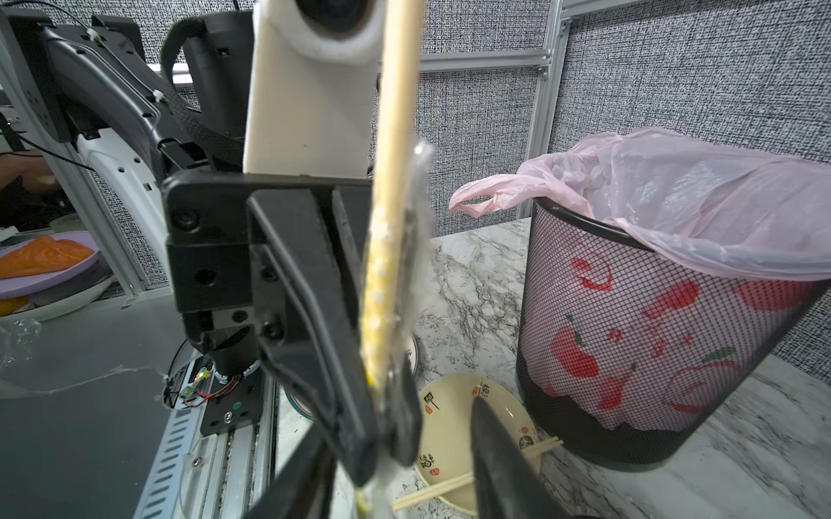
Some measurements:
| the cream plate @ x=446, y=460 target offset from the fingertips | Right 5 centimetres, down 26 centimetres, forward 14 centimetres |
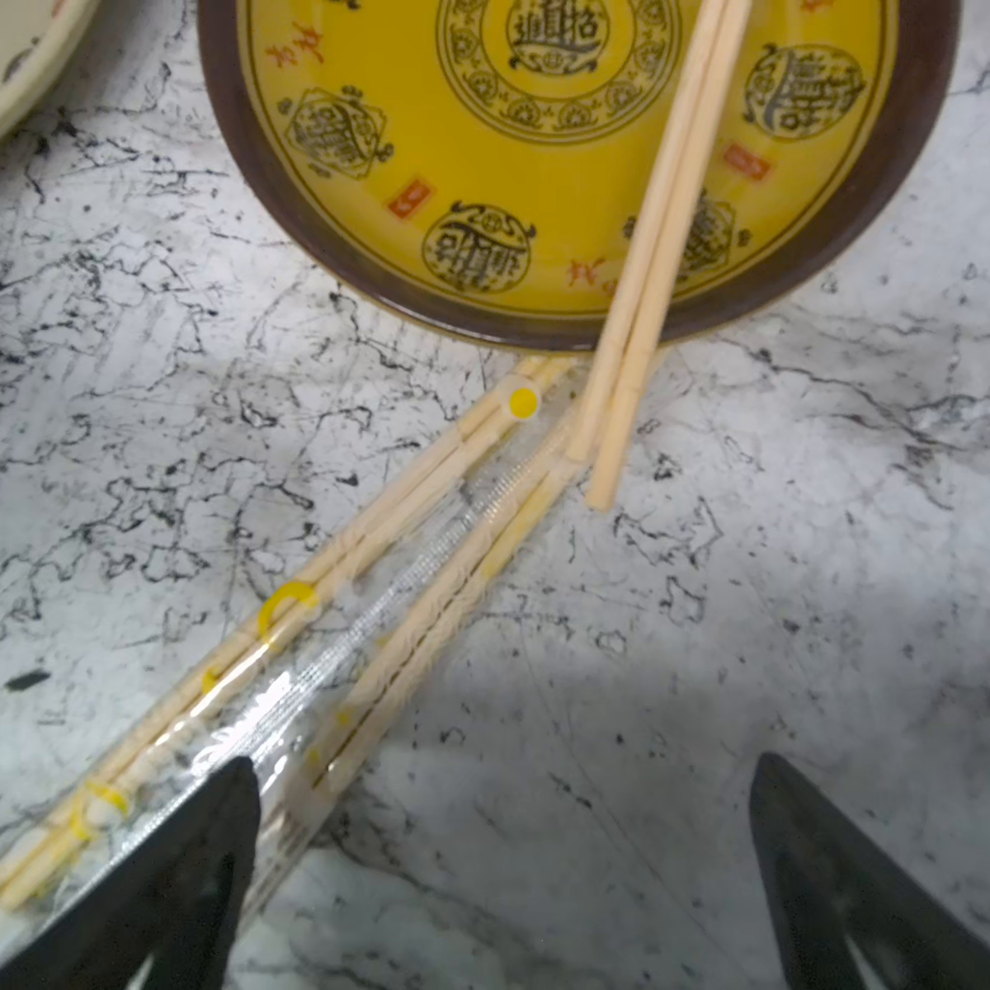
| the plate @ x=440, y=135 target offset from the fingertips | Left 2 centimetres, up 10 centimetres, forward 8 centimetres |
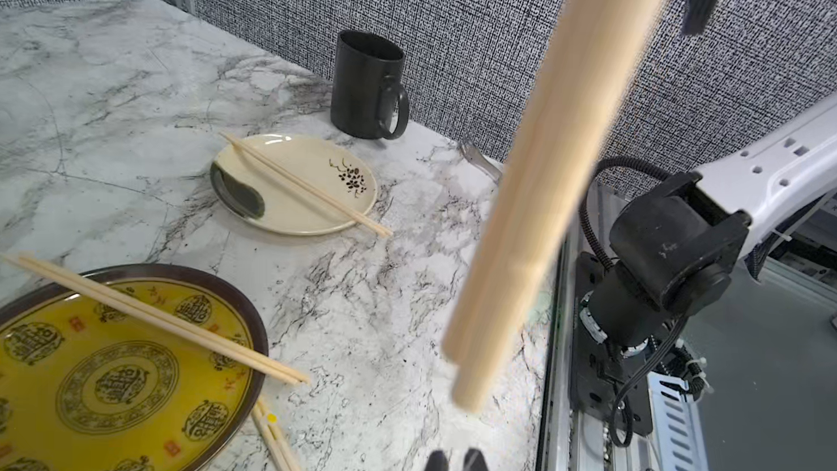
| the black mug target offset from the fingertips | Left 9 centimetres, up 4 centimetres, forward 41 centimetres |
